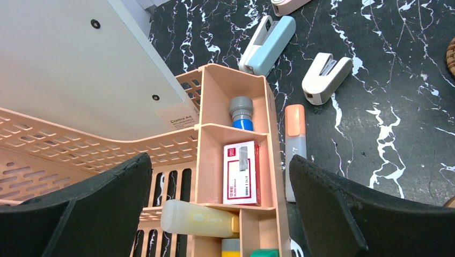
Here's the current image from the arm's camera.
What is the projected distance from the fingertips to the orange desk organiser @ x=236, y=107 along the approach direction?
13.5 cm.

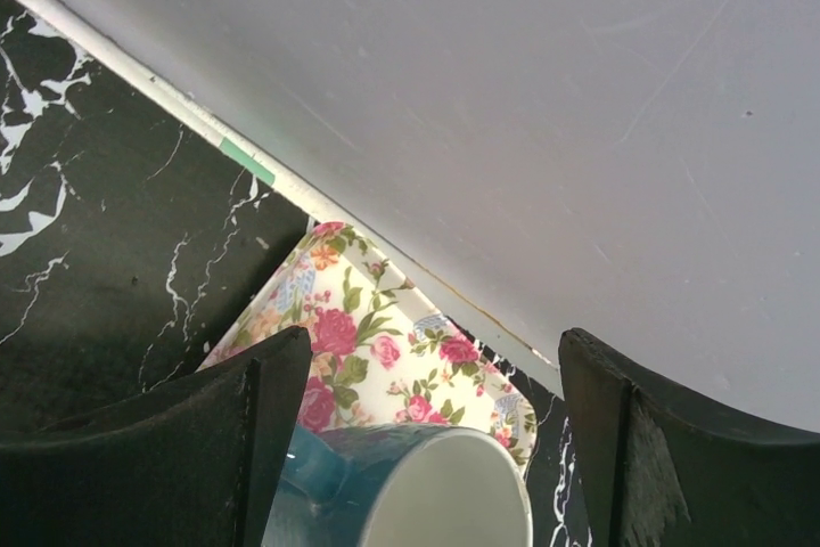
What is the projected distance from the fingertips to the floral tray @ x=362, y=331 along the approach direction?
6.8 cm.

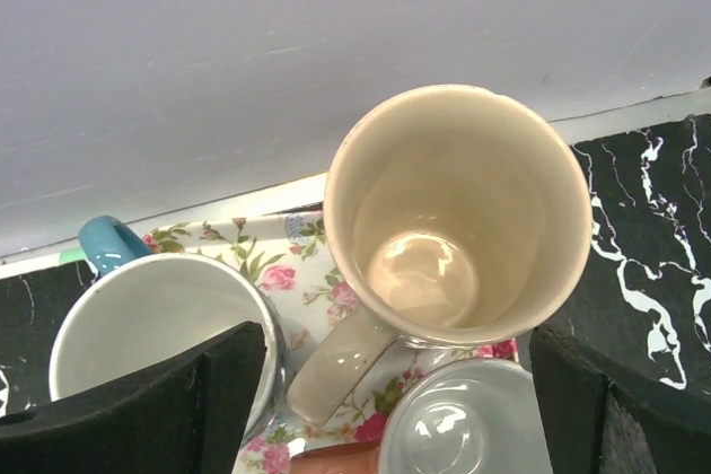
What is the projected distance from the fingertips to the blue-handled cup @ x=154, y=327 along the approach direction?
3.8 cm.

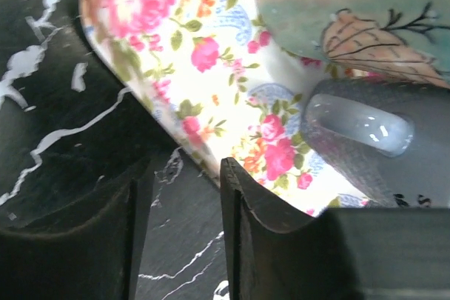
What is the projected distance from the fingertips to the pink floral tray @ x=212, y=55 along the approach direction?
3.0 cm.

